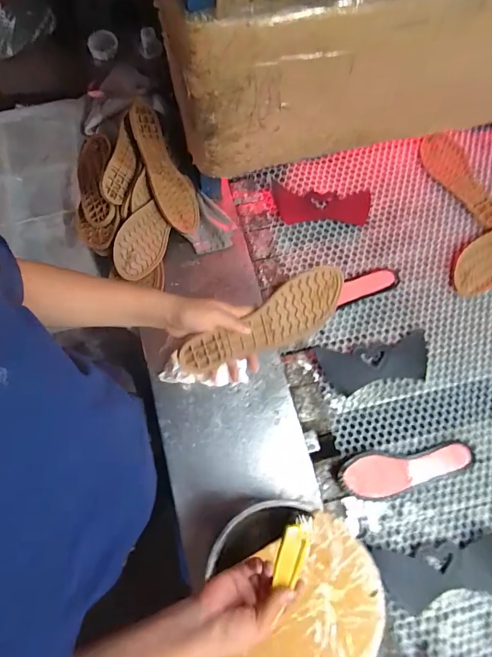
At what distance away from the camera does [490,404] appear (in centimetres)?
71.1

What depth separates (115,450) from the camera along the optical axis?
37.1cm

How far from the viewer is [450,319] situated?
0.739 meters

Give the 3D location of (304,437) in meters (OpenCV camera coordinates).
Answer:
(0.102, 0.195, 0.677)

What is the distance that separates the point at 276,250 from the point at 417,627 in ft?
2.214

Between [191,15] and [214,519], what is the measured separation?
27.40 inches

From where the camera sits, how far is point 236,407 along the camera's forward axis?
65.0cm

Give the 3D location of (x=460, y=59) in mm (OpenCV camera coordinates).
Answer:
(302, -383, 530)

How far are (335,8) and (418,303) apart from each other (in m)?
0.512

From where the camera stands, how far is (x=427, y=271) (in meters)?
0.761

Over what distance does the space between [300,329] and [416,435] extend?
0.337 meters

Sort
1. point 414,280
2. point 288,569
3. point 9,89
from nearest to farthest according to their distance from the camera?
point 288,569 < point 414,280 < point 9,89

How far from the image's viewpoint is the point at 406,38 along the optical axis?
1.550ft

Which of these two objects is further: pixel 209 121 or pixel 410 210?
pixel 410 210

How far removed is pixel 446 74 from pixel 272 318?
0.449 metres

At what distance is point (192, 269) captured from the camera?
0.699 metres

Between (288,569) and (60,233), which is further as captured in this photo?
(60,233)

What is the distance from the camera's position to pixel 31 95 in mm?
936

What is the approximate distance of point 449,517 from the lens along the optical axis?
0.661 meters

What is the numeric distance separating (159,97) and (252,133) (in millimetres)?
308

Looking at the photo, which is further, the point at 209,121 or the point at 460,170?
the point at 460,170

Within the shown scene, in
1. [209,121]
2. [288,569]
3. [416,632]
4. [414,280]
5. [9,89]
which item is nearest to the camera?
[288,569]

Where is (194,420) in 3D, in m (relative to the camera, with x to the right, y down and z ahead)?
(-0.092, 0.159, 0.636)
